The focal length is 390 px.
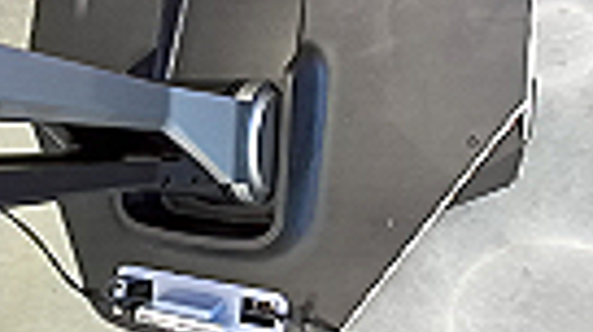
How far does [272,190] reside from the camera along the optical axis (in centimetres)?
38.2

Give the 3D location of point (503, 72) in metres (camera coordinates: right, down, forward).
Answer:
(0.194, -0.088, 0.365)

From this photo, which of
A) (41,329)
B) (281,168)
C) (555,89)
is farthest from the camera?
(41,329)

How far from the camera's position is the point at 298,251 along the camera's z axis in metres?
0.404

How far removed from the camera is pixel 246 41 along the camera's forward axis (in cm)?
48.4

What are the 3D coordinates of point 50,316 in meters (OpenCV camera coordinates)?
(-0.627, 0.384, 1.008)

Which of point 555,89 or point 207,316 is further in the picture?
point 555,89

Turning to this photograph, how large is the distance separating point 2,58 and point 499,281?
0.696m

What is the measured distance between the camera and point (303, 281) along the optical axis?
40.1cm

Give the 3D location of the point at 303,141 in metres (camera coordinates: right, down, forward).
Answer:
(0.007, -0.024, 0.395)

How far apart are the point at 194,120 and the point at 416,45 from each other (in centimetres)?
23.1

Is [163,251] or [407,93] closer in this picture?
[407,93]

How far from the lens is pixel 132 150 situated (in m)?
0.318

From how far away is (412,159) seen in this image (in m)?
0.379

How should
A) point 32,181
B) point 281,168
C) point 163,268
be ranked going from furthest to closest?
point 163,268 → point 281,168 → point 32,181

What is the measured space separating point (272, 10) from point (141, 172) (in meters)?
0.281

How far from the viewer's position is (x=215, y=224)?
45.3cm

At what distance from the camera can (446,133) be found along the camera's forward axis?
373 mm

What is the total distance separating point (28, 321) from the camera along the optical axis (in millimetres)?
1034

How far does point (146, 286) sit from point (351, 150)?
11.55 inches

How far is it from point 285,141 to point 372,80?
0.110 m

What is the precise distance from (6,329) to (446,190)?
1224 mm

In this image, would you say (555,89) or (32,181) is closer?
(32,181)
